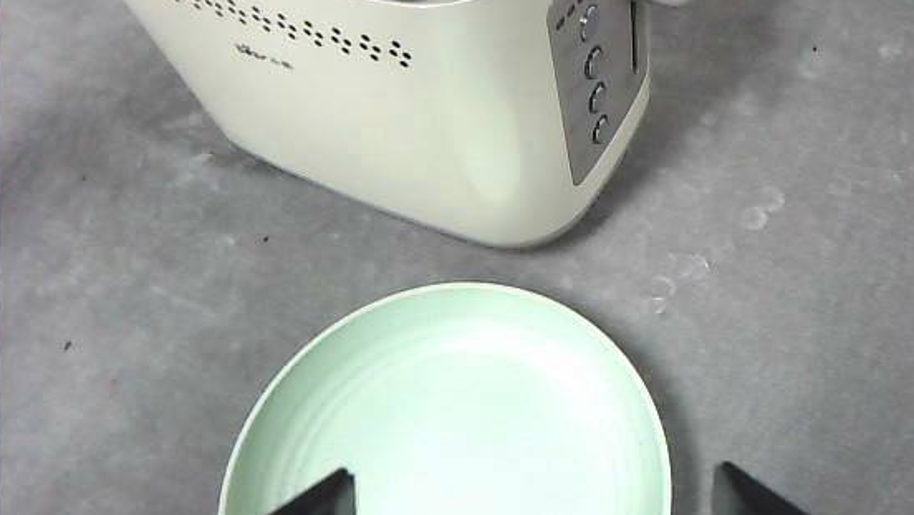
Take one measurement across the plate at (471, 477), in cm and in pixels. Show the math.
Physical size ≈ 19.9 cm
Edges: (221, 496), (671, 496)
Size in pixels = 671 − 221 = 450 px
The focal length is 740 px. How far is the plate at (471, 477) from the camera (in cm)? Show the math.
Depth = focal length × physical size / size in pixels = 740 × 19.9 / 450 = 32.7 cm
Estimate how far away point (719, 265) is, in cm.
38.8
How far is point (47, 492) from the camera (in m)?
0.380
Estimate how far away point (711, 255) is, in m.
0.391
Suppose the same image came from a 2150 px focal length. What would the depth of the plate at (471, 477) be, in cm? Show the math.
Depth = focal length × physical size / size in pixels = 2150 × 19.9 / 450 = 95.1 cm
